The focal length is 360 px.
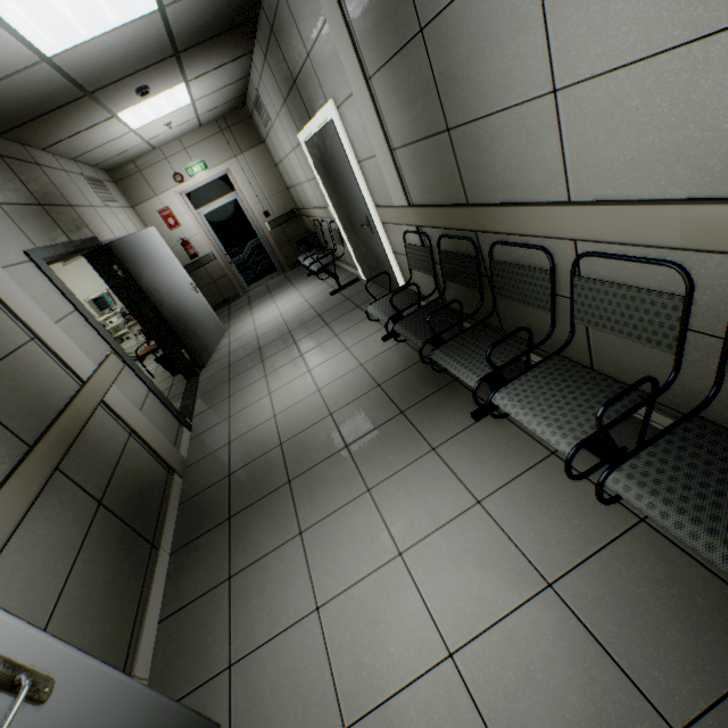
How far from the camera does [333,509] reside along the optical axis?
2344 millimetres

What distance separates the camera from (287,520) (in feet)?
7.98

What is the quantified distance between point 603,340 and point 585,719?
1.59 metres

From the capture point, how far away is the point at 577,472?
6.14 feet

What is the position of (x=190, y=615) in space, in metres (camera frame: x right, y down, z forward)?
(-1.02, 1.48, 2.14)

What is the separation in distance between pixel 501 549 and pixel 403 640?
595 millimetres

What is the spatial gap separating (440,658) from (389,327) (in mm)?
3111

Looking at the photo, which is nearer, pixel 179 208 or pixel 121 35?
pixel 121 35

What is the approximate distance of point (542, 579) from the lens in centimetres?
156

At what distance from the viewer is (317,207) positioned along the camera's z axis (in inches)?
247

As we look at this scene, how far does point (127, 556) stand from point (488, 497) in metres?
2.24

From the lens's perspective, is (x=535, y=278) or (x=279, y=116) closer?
(x=535, y=278)

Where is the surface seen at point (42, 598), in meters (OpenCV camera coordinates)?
(-1.49, 1.09, 1.68)

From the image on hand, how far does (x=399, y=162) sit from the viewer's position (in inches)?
114

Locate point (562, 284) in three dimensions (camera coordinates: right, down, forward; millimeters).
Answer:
(1087, -433, 1994)

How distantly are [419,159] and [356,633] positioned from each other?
291 cm

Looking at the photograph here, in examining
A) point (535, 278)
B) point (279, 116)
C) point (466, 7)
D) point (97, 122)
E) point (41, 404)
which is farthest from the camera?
point (279, 116)

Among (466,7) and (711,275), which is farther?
(466,7)

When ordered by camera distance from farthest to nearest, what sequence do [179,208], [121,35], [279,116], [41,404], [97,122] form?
1. [179,208]
2. [279,116]
3. [97,122]
4. [121,35]
5. [41,404]

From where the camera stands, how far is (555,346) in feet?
7.68

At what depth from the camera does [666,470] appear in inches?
49.5

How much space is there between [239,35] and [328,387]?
4.20 m

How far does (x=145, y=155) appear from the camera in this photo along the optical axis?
724 cm
